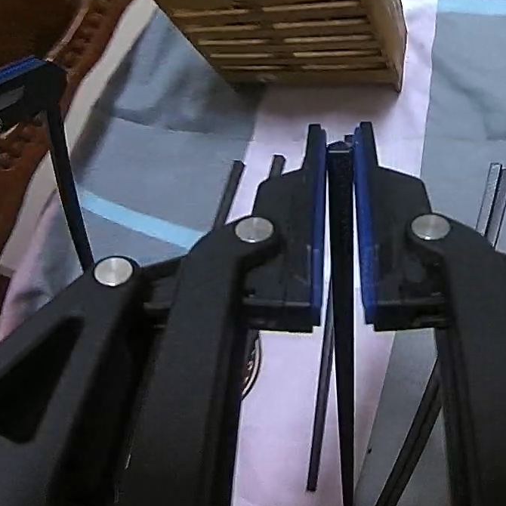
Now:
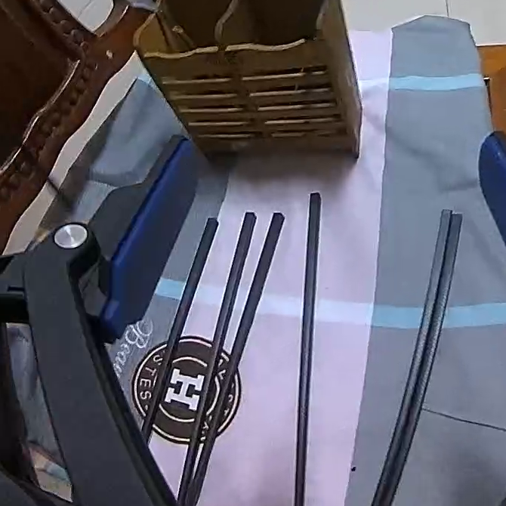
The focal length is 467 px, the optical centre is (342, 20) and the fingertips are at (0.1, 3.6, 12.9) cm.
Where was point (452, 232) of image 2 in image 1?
[499, 192]
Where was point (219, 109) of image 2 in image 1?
[241, 42]
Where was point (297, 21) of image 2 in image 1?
out of view
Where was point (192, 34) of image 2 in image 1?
out of view
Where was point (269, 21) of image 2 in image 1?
out of view
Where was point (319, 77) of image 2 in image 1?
[352, 8]
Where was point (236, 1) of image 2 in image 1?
out of view
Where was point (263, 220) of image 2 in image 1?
[293, 165]
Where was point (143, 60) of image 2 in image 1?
out of view
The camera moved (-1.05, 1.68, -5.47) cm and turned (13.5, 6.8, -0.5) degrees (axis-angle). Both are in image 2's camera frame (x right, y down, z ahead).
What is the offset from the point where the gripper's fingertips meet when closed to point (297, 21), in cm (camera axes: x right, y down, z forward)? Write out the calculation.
Same point in image 1: out of view, so can't triangulate
Depth ≈ 34.7 cm
Right of the camera = (x - centre x) · depth / focal length = (297 - 342) · 34.7 / 467 = -3.3 cm
Down from the camera = (y - centre y) · depth / focal length = (21 - 20) · 34.7 / 467 = 0.1 cm
Offset = (right, down, depth) - fingertips = (-3.3, 0.1, 34.7) - (0.1, 3.6, 12.9) = (-3.4, -3.5, 21.8) cm
Is that point where the fingertips would close? no
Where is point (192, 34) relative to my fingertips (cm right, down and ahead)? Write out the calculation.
Same point in image 1: out of view, so can't triangulate
Depth ≈ 35.4 cm
Right of the camera ≈ -11.8 cm
Down from the camera ≈ 1.1 cm
Offset = (right, down, depth) - fingertips = (-11.8, 1.1, 35.4) - (0.1, 3.6, 12.9) = (-11.9, -2.5, 22.5) cm
Is that point where the fingertips would close? no
